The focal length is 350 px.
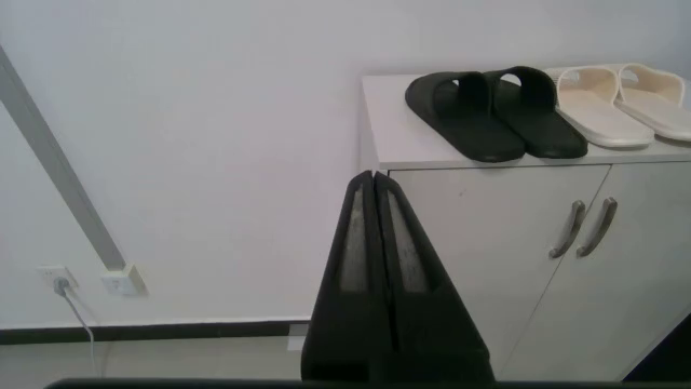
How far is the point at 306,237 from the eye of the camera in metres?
0.64

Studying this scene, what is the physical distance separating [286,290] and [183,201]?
27.9 cm

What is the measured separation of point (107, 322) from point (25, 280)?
6.90 inches

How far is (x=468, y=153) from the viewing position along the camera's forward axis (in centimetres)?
29.2

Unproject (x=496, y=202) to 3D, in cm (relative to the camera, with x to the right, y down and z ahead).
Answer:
(14.1, 0.4, 32.4)

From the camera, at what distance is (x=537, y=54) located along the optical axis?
48.4 centimetres

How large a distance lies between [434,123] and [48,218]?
657mm

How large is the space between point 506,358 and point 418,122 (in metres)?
0.40

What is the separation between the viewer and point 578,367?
0.54 metres

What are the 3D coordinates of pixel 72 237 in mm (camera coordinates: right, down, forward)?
(-483, 70, 620)

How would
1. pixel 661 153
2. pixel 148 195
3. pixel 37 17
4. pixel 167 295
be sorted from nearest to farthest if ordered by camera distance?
pixel 661 153
pixel 37 17
pixel 148 195
pixel 167 295

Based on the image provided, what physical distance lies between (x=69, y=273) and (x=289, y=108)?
0.56 metres

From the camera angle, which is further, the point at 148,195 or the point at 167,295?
the point at 167,295

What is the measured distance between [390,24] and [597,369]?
2.006ft

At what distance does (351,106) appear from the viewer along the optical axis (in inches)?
19.91

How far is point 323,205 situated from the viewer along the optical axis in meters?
0.60

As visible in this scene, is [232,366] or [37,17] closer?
[37,17]

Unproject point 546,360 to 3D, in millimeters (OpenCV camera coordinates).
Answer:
(307, 246, 525)

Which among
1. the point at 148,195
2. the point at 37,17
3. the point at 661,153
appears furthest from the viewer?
the point at 148,195

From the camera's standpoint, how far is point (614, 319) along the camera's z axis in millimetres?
462

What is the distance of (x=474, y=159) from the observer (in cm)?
28.8

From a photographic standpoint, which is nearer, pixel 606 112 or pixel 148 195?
pixel 606 112

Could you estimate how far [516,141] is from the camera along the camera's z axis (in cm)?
30.0
